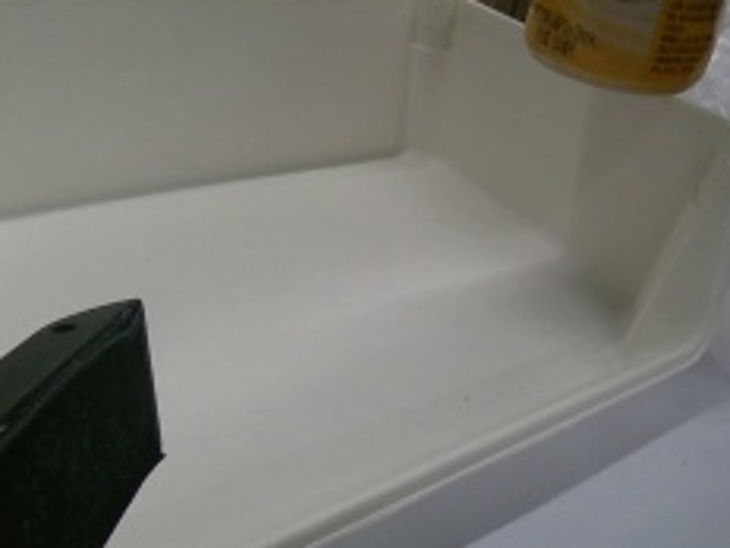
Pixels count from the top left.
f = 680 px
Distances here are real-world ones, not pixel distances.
**Question:** So how far is the spot at <709, 442> from the spot at <454, 45>? No need to be exact.
**Answer:** about 8 inches

**Question:** So how far is the spot at <718, 55> from the spot at <11, 313>? No need to be exact.
**Answer:** about 13 inches

**Question:** So how far is the spot at <577, 467> from the spot at <275, 105>? No need to be exact.
**Answer:** about 8 inches

**Question:** I want to know how far the spot at <718, 55> is from the camera. No need to be exact.
**Answer:** about 12 inches

**Question:** Please identify which of the spot at <574, 294> and the spot at <709, 442> is nearest the camera.
**Answer:** the spot at <709, 442>

**Question:** Ranking the spot at <275, 105> and the spot at <11, 313> by distance from the camera, which comes out farther?
**Answer:** the spot at <275, 105>

**Question:** What depth does the camera see the spot at <454, 45> at? No need to be exact.
**Answer:** about 13 inches

